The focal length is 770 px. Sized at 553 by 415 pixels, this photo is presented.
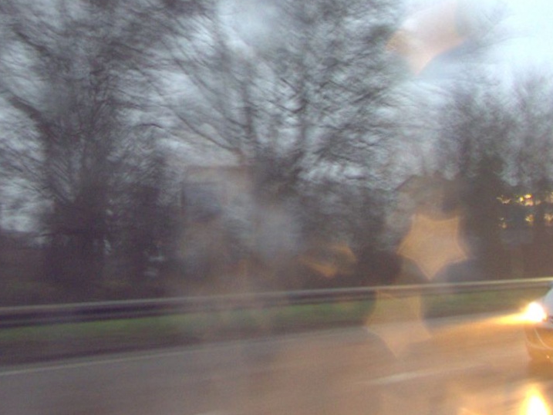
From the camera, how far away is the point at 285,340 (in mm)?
13589

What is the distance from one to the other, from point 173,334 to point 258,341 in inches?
57.7

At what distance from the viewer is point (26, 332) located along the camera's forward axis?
1257 centimetres

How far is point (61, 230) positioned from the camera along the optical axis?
17373 millimetres

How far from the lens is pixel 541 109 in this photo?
35.4m

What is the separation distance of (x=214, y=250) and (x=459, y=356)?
365 inches

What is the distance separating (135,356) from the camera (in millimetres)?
10873

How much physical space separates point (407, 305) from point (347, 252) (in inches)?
169

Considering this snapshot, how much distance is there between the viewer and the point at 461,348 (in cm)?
1282

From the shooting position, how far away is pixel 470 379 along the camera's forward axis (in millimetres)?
9674

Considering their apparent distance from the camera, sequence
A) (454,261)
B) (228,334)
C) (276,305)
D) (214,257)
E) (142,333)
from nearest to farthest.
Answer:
(142,333) < (228,334) < (276,305) < (214,257) < (454,261)

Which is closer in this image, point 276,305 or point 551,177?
point 276,305

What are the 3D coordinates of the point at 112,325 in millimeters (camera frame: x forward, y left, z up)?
(13638, 2955, -2058)

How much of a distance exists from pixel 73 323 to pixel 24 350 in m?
3.65

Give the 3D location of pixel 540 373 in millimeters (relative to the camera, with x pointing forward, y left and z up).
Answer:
(11044, -3320, -2104)

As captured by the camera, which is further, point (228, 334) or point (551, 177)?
point (551, 177)

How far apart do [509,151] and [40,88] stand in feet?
82.2

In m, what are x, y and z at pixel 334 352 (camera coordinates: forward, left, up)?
(11.89, -0.81, -2.09)

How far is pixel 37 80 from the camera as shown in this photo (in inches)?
657

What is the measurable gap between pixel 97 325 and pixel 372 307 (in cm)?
811

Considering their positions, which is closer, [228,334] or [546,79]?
[228,334]

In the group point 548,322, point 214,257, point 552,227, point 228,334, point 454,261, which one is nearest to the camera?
point 548,322

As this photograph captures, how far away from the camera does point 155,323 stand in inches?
558
